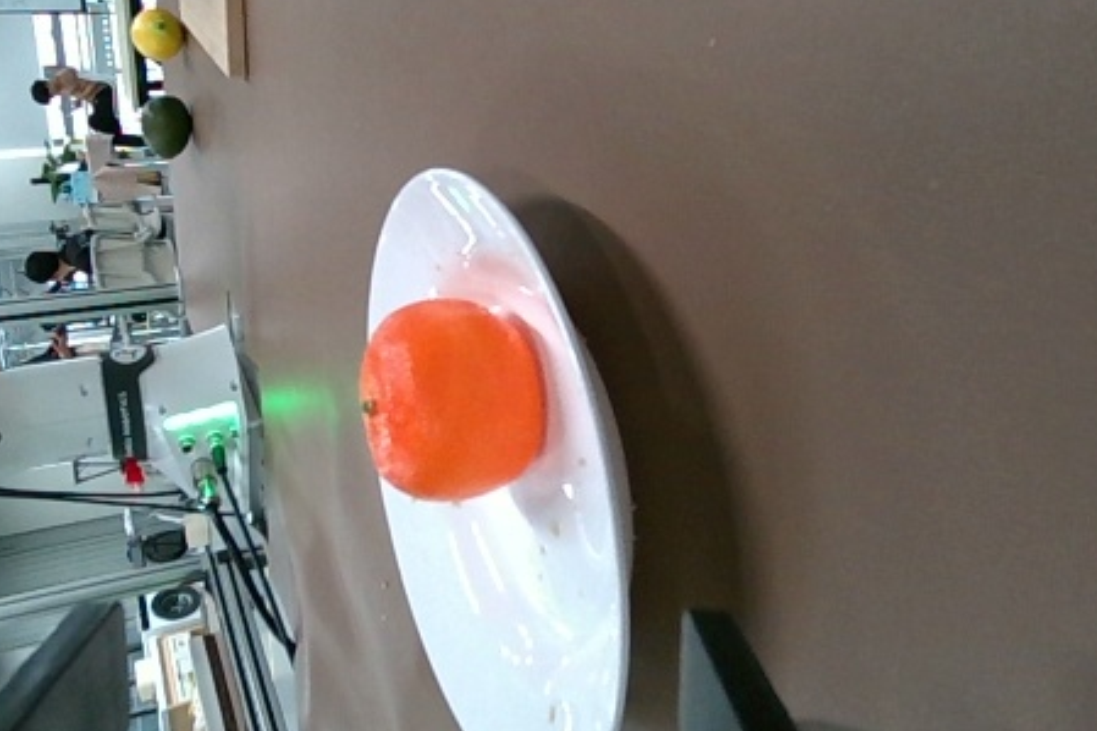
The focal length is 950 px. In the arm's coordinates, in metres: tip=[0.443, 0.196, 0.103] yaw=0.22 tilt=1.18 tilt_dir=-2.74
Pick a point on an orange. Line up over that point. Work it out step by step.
Orange: at (450, 367)
Spot straight below the gripper: (875, 501)
Error right in the image: about -0.148 m
Error up in the image: about -0.014 m (measured parallel to the ground, though from here the point appears above the landing spot)
Image right, in the arm's axes = (cos(yaw), sin(yaw)) = (cos(0.22), sin(0.22)) = (0.976, 0.218)
Image up, in the arm's axes = (-sin(yaw), cos(yaw)) = (-0.218, 0.976)
Move = error right * image right + error up * image up = -0.148 * (0.976, 0.218) + (-0.014) * (-0.218, 0.976) = (-0.141, -0.046) m
Goal = tip + move = (0.443, 0.196) + (-0.141, -0.046) = (0.302, 0.150) m
Distance to move = sqrt((-0.141)^2 + (-0.046)^2) = 0.148 m
Lined up to begin with (within 0.02 m)? 0.148 >= 0.02, so no
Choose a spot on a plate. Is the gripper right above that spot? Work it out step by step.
Plate: at (514, 573)
Spot straight below the gripper: (875, 501)
Error right in the image: about -0.168 m
Error up in the image: about -0.115 m
Image right, in the arm's axes = (cos(yaw), sin(yaw)) = (cos(0.22), sin(0.22)) = (0.976, 0.218)
Image up, in the arm's axes = (-sin(yaw), cos(yaw)) = (-0.218, 0.976)
Move = error right * image right + error up * image up = -0.168 * (0.976, 0.218) + (-0.115) * (-0.218, 0.976) = (-0.139, -0.149) m
Goal = tip + move = (0.443, 0.196) + (-0.139, -0.149) = (0.304, 0.047) m
Distance to move = sqrt((-0.139)^2 + (-0.149)^2) = 0.204 m
Lined up (within 0.02 m)? 0.204 >= 0.02, so no
